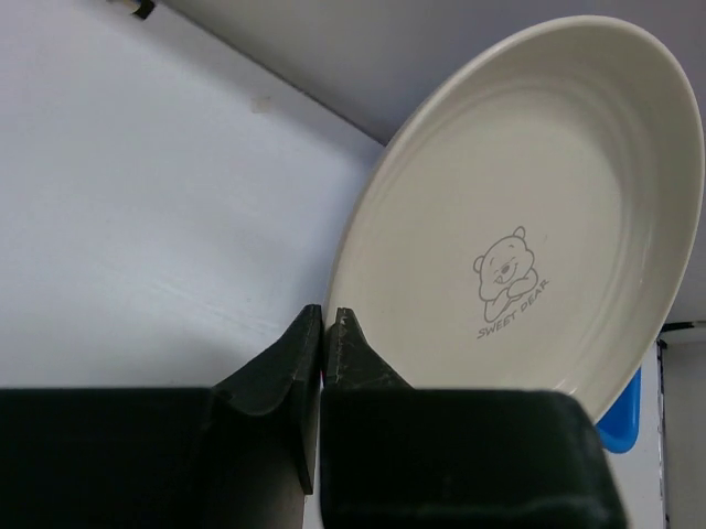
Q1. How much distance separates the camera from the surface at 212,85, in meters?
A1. 0.506

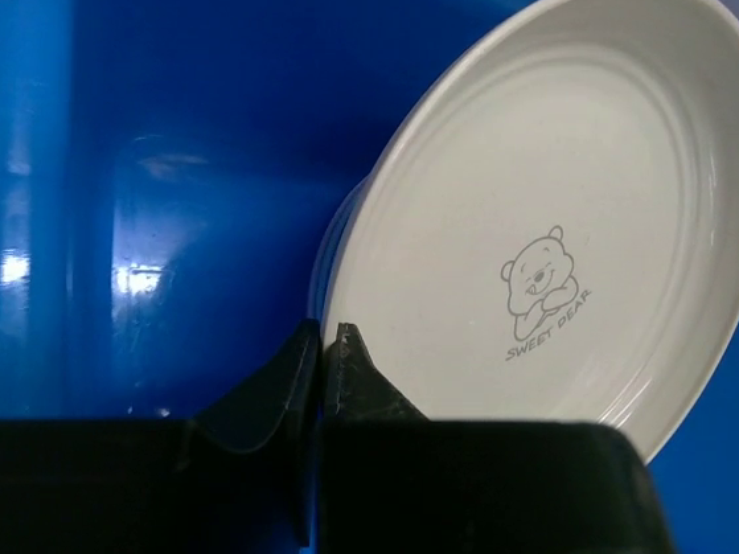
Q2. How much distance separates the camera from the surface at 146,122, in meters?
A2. 0.225

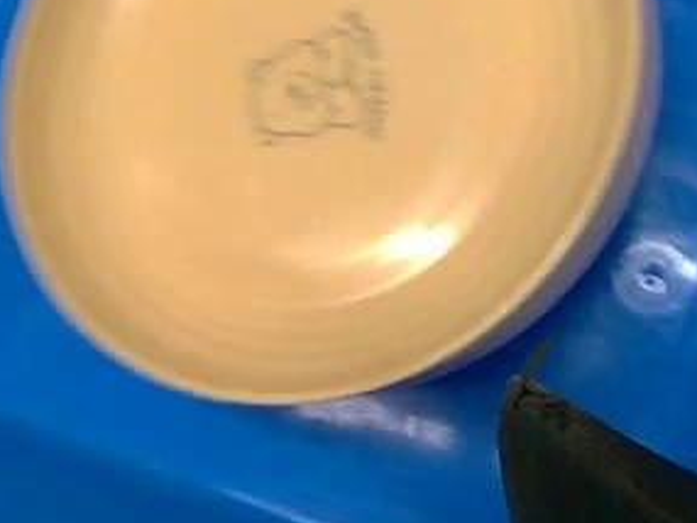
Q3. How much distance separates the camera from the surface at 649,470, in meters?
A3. 0.107

